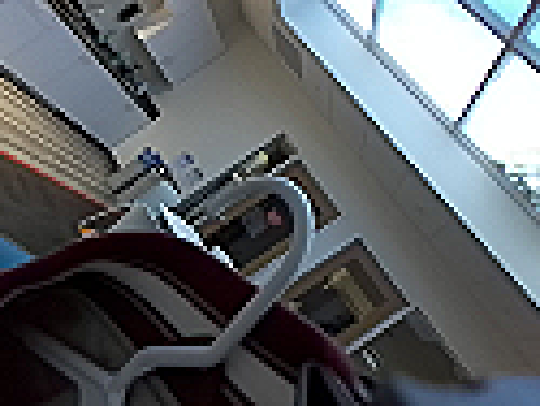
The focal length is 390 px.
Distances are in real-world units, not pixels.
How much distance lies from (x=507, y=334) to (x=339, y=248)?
1613 millimetres

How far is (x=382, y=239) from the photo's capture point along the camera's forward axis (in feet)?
12.922

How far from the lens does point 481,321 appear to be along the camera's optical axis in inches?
134.66

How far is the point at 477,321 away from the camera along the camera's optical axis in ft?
11.237

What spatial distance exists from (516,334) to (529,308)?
407mm

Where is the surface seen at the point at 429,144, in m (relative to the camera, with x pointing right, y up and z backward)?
(1.445, 0.528, -3.565)

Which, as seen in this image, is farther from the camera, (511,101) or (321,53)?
(321,53)

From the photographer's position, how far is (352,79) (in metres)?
4.041

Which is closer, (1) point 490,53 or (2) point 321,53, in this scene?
(1) point 490,53

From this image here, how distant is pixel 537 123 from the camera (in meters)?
2.832

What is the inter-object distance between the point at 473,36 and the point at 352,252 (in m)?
2.140

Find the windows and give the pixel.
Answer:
(507, 97)

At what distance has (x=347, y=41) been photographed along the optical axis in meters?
4.231

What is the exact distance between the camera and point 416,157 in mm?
3555

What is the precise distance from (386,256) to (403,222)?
16.26 inches

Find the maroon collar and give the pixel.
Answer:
[97, 269]

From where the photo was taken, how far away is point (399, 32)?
371.0 cm

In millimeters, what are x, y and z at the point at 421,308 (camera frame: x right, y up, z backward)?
(1387, -973, -3571)
